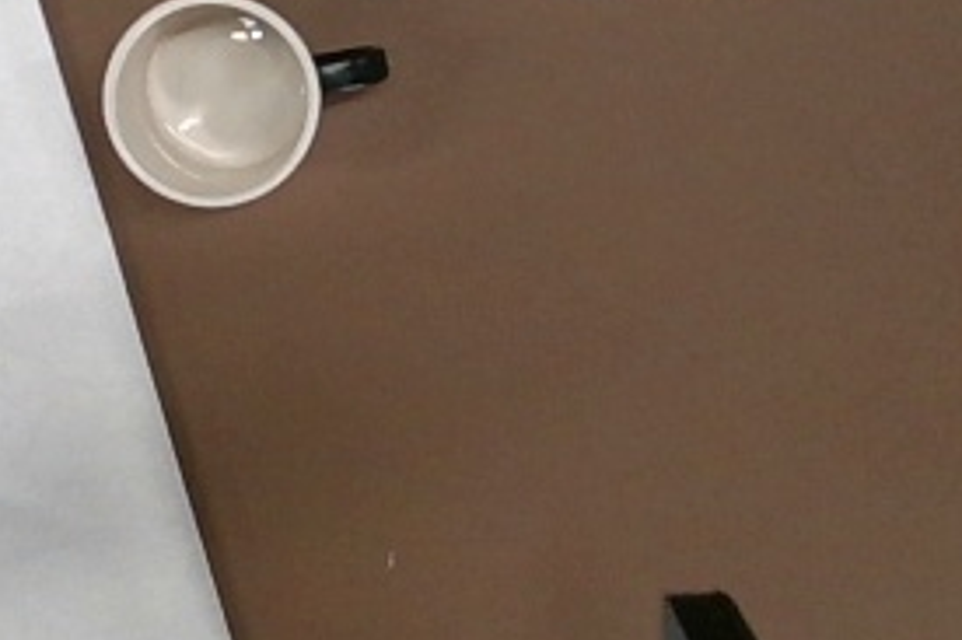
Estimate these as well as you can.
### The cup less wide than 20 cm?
Yes.

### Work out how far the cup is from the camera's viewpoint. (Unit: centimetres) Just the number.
68.0

